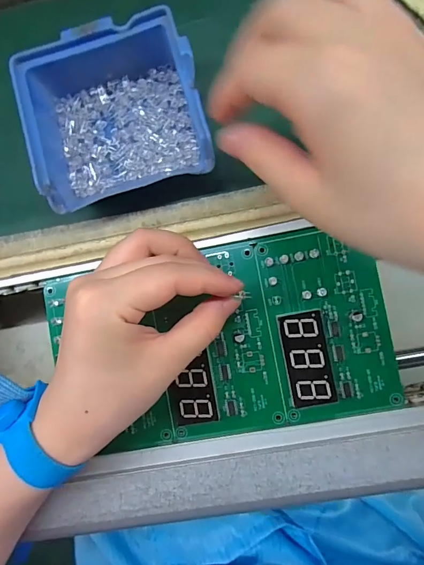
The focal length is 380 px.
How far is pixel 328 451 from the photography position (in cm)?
24.1

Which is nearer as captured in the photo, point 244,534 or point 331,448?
point 331,448

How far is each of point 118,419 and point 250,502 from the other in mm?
114

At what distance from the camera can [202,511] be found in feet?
0.803

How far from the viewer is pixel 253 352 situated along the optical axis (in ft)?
0.847

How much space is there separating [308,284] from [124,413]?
0.468ft

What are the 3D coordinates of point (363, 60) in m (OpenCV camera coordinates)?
(0.047, -0.069, 0.118)

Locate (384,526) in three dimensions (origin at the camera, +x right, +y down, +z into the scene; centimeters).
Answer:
(17.4, 24.7, 38.6)

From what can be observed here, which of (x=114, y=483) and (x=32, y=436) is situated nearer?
(x=32, y=436)

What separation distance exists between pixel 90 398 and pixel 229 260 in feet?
0.416

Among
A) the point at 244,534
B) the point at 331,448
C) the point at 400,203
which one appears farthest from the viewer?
the point at 244,534

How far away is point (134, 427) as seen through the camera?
0.263 m

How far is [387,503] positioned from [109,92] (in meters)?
0.441

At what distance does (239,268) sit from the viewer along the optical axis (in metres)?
0.261

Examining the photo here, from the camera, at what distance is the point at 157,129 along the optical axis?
0.252 meters

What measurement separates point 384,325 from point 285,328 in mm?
66

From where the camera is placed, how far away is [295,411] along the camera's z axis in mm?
255

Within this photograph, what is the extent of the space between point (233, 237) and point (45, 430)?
0.159 metres

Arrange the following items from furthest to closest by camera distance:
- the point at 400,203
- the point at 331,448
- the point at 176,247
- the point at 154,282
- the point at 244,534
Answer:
the point at 244,534
the point at 331,448
the point at 176,247
the point at 154,282
the point at 400,203

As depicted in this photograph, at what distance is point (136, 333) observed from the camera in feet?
0.611

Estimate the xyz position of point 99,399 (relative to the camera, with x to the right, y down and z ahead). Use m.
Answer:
(-0.054, 0.056, 0.183)

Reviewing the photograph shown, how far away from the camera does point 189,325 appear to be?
204 millimetres

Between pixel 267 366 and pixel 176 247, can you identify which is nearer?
pixel 176 247
